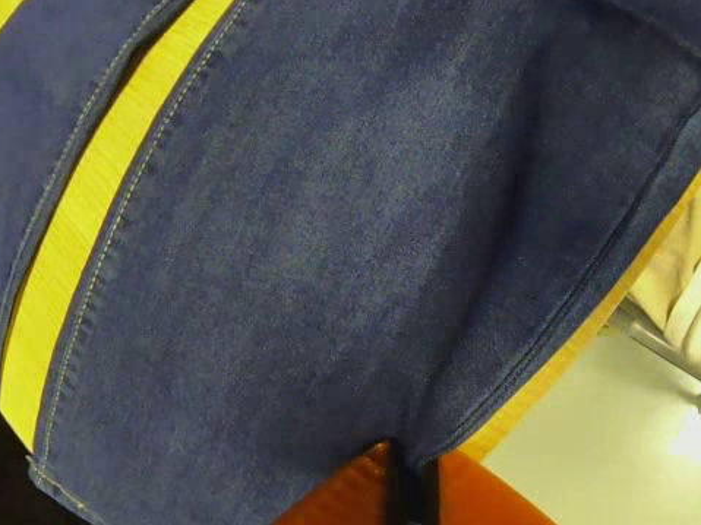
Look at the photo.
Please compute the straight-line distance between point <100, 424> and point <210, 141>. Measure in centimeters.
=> 13.6 centimeters.
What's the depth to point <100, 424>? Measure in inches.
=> 6.5 inches.
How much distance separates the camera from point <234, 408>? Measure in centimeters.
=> 15.0 centimeters.
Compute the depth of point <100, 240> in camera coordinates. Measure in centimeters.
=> 17.4 centimeters.
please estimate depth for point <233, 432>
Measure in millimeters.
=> 150 millimeters.
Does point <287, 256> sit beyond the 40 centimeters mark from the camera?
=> No.
